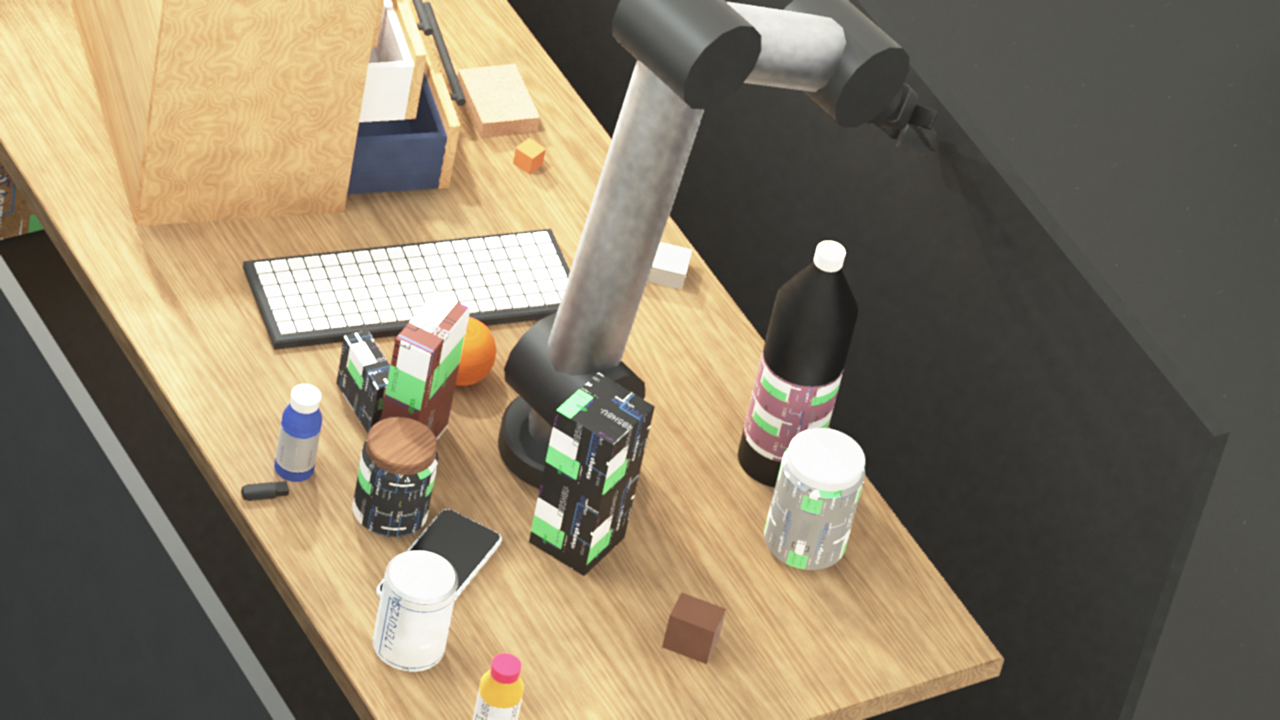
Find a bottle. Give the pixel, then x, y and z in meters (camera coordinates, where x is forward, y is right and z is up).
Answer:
[500,690], at (5.149, -0.140, -0.331)

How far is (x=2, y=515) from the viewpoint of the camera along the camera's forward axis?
214.75 inches

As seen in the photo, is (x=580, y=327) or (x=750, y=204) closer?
(x=580, y=327)

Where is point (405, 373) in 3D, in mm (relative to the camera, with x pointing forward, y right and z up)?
(5370, -245, -14)

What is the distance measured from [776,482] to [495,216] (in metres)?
0.490

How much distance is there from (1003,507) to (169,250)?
0.963m

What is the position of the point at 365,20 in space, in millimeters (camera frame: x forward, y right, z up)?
(5543, -296, 366)

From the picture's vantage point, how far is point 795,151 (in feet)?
19.416

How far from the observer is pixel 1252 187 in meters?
7.218

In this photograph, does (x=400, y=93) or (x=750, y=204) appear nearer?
(x=400, y=93)

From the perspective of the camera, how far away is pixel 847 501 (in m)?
5.389

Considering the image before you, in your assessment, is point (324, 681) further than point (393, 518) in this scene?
Yes

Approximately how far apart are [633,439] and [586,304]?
0.152 meters

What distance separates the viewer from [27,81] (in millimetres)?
5811

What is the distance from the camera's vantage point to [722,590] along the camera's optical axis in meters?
5.415

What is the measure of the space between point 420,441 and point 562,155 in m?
0.627

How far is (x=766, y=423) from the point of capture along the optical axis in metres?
5.484

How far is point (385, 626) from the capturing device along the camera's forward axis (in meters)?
5.228
